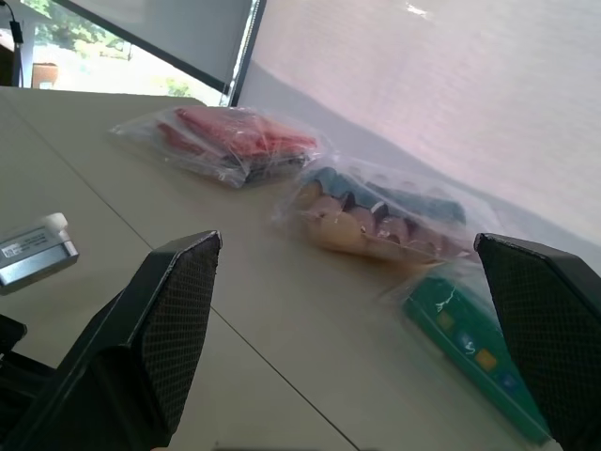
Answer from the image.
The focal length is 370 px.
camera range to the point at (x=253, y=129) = 62 centimetres
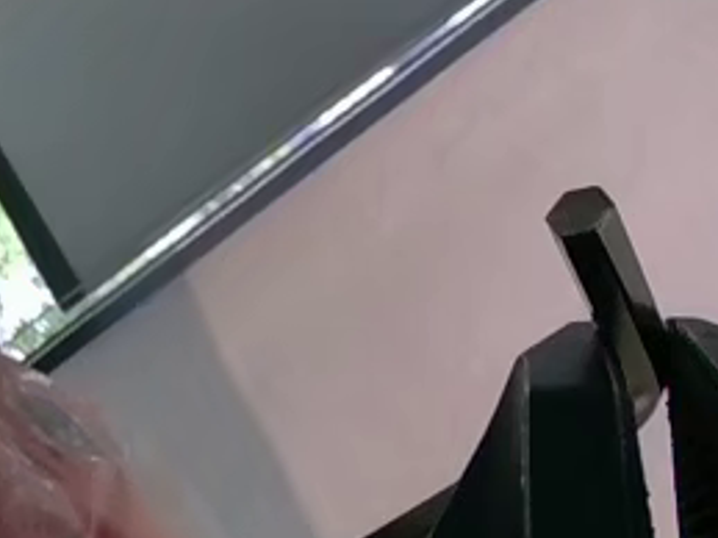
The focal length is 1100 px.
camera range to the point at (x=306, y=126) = 91 centimetres
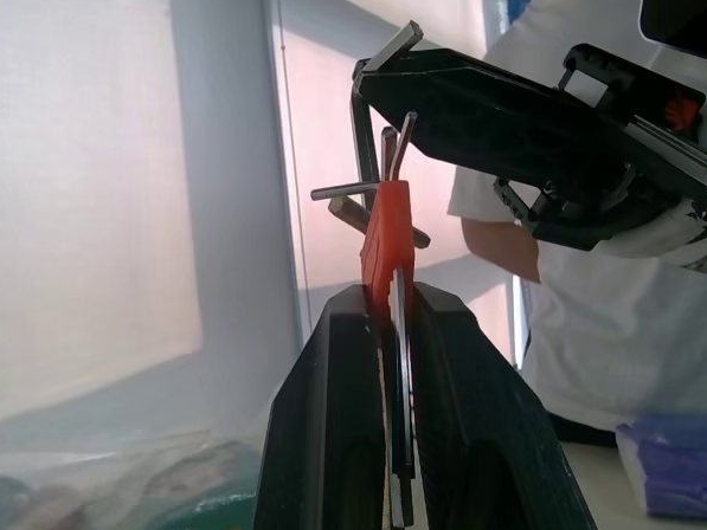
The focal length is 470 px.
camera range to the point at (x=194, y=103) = 88 centimetres
